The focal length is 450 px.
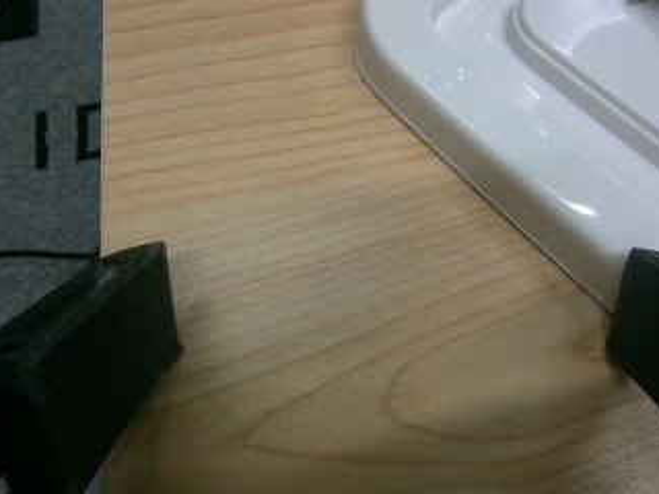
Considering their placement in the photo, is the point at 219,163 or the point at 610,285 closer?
the point at 610,285

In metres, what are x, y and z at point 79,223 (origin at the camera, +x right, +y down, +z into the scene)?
(-0.456, -0.043, 0.835)

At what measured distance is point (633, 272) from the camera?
0.077m

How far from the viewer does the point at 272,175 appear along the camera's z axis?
0.118 metres

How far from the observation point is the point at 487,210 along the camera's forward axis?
0.112 m

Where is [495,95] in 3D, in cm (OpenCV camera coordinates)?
(4.2, -3.9, 11.2)

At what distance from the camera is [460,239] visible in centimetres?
10.8

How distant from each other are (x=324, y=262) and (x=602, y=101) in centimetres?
9.0

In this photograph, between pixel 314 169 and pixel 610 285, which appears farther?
pixel 314 169

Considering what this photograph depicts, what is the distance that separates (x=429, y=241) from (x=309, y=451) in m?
0.054

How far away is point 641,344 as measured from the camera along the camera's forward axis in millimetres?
76

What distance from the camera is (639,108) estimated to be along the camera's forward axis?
121 mm

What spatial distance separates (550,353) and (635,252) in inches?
1.17

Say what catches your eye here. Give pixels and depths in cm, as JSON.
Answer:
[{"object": "white lid", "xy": [573, 114], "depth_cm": 12.2}]

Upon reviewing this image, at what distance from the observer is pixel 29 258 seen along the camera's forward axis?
2.656ft

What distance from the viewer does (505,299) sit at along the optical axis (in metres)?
0.102

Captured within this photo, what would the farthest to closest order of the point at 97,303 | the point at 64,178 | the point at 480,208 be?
the point at 64,178
the point at 480,208
the point at 97,303

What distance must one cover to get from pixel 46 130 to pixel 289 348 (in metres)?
1.043
